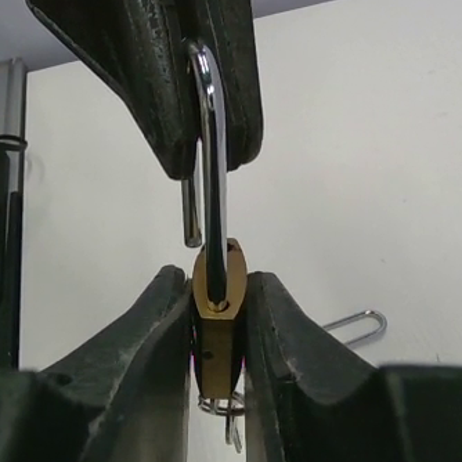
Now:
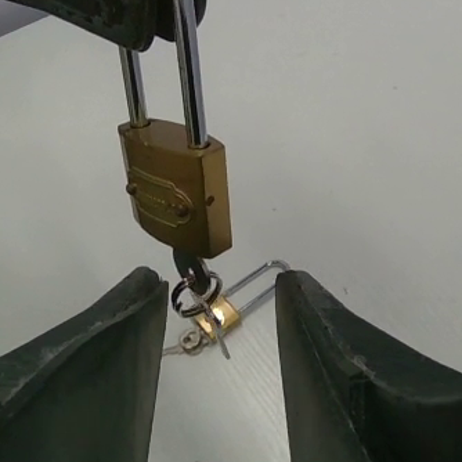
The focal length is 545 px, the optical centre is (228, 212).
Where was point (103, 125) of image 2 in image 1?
hidden
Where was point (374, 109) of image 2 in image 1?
out of view
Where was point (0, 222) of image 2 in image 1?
[125, 210]
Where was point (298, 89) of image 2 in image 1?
[432, 148]
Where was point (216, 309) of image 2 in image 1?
hidden
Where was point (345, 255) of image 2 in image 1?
[445, 325]
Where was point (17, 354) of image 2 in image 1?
on the gripper
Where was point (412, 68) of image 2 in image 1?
out of view
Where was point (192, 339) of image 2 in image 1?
hidden
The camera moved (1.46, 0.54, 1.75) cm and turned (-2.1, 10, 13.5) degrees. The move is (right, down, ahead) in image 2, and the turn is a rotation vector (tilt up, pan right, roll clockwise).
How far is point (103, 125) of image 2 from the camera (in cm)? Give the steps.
In image 1: hidden, so can't triangulate
Estimated depth ≈ 52.8 cm
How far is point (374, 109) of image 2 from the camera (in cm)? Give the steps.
In image 1: out of view, so can't triangulate
Estimated depth ≈ 49.0 cm
